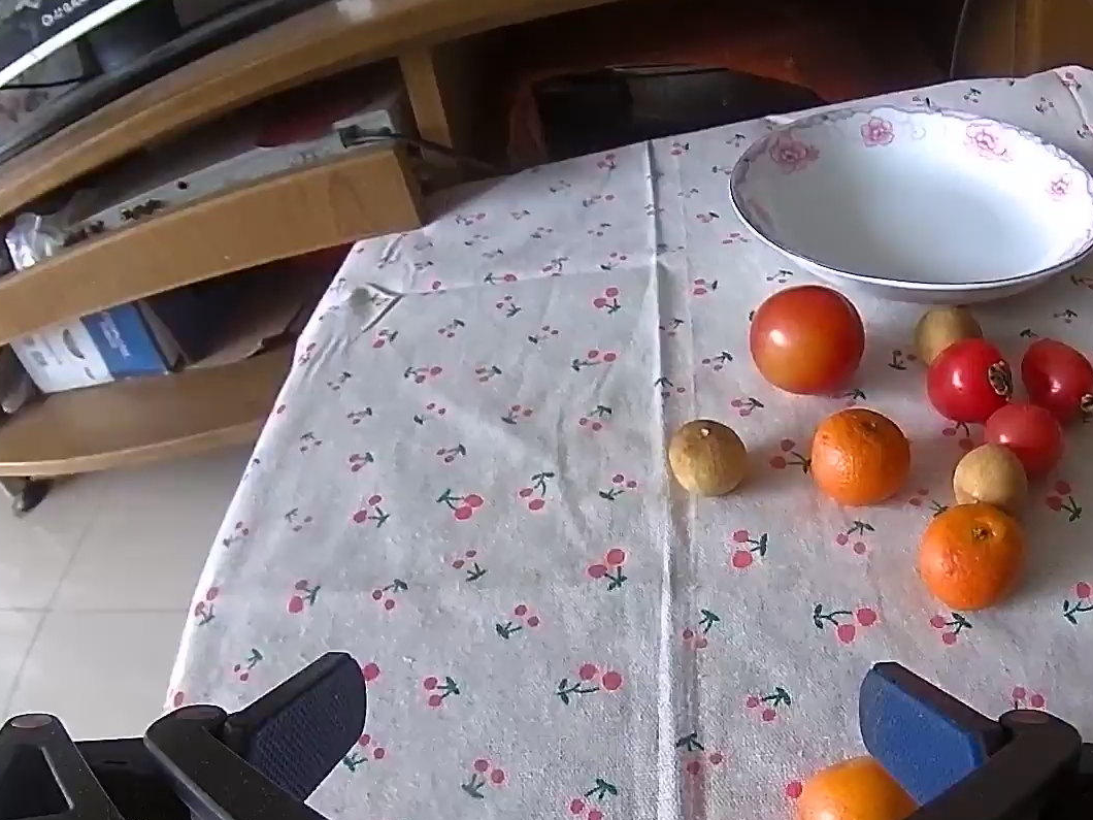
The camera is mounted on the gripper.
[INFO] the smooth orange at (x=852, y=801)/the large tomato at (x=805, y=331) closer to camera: The smooth orange
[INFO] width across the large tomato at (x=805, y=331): 4.3 cm
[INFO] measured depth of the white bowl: 36.1 cm
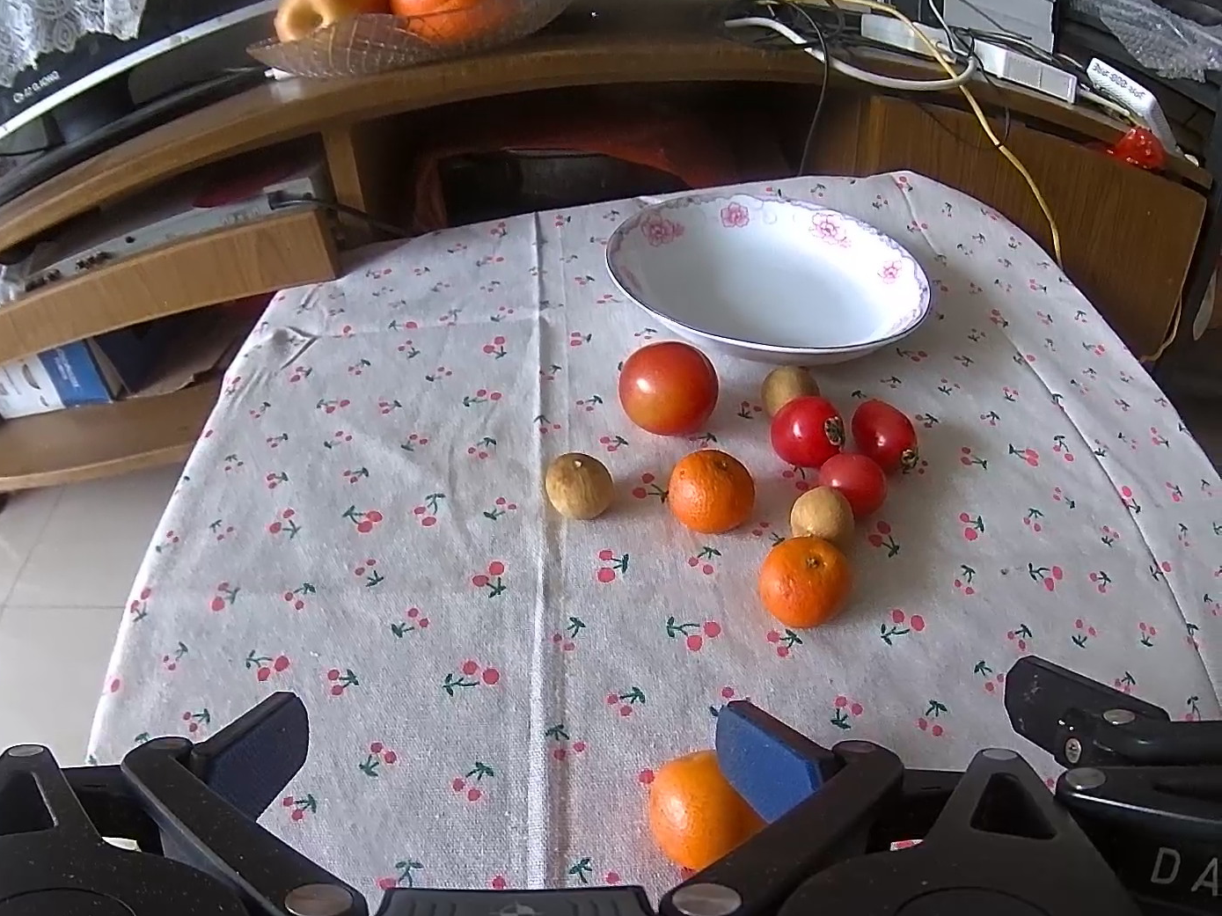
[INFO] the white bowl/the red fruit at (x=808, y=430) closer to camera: The red fruit
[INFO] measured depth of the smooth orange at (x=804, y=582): 20.7 cm
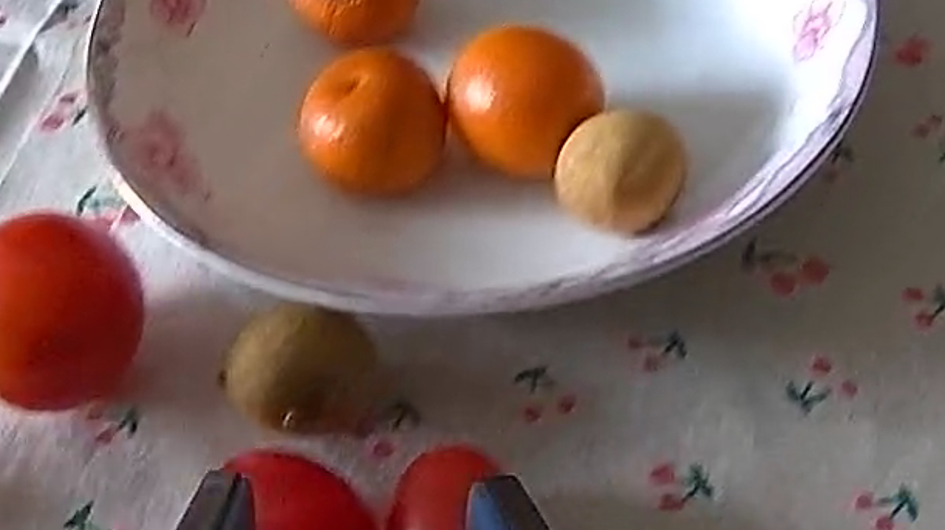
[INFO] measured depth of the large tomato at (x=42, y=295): 22.4 cm
